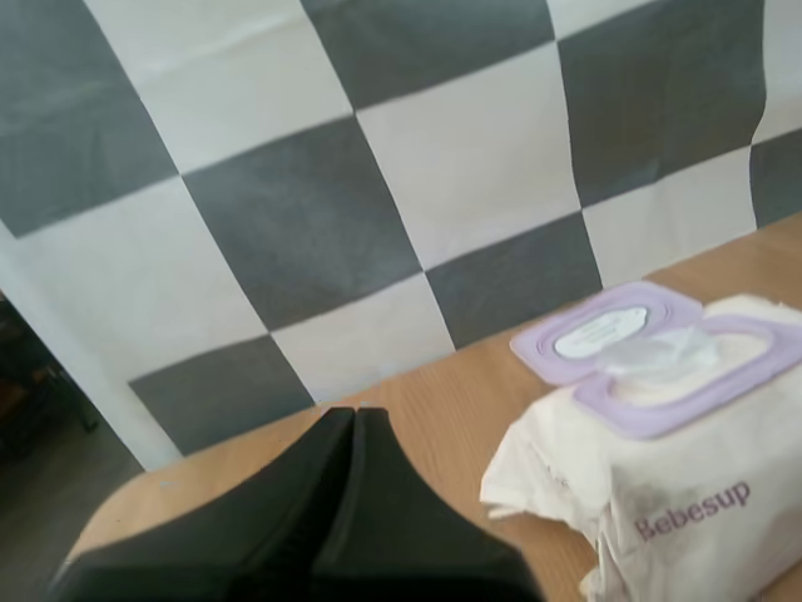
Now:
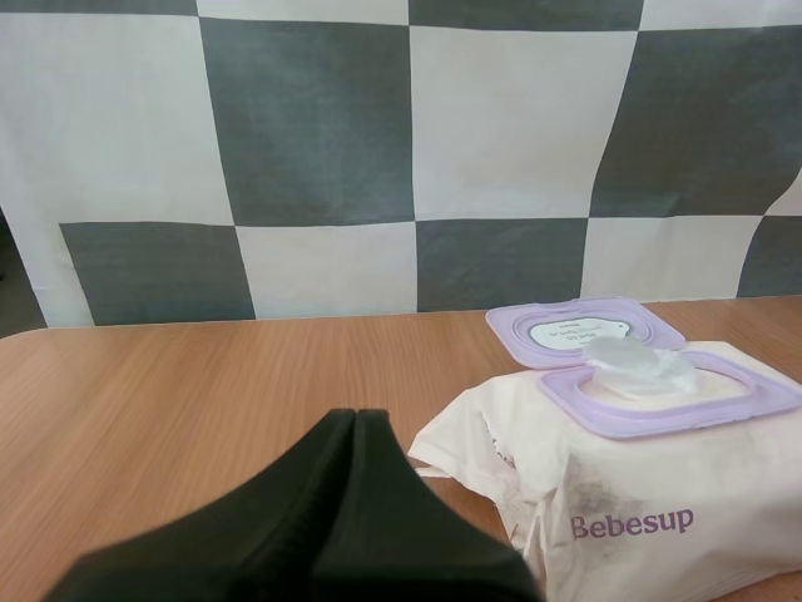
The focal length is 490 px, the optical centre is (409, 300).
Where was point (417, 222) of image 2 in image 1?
[426, 272]
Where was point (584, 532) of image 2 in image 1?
[651, 532]
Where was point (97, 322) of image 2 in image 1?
[184, 454]
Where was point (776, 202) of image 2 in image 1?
[758, 128]
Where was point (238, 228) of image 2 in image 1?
[273, 334]
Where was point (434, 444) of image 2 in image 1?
[500, 484]
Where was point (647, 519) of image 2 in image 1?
[705, 503]
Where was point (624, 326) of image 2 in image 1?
[641, 311]
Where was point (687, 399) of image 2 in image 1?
[710, 373]
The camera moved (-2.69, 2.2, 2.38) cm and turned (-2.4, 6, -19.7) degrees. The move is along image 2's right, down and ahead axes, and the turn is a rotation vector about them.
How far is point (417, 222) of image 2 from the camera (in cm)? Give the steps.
Match in image 1: (426, 272)
Lens distortion: small
With the camera's turn undone = (426, 272) rotated by (2.4, -6, 19.7) degrees = (388, 250)
Parallax in x = 388 - 417 = -29 px
Pixels from centre = 388 - 409 = -21 px
Depth = (focal length * move right - pixels from centre * move ahead) / parallax = (490 * (-2.69) - (-21) * 2.38) / (-29) = (-1318.1 - (-49.98)) / (-29) = -1268.12 / (-29) = 43.7 cm
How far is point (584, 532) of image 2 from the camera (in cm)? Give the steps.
Match in image 1: (651, 532)
Lens distortion: small
With the camera's turn undone = (651, 532) rotated by (2.4, -6, 19.7) degrees = (505, 555)
Parallax in x = 505 - 584 = -79 px
Pixels from centre = 505 - 409 = 96 px
Depth = (focal length * move right - pixels from centre * move ahead) / parallax = (490 * (-2.69) - 96 * 2.38) / (-79) = (-1318.1 - 228.48) / (-79) = -1546.58 / (-79) = 19.6 cm
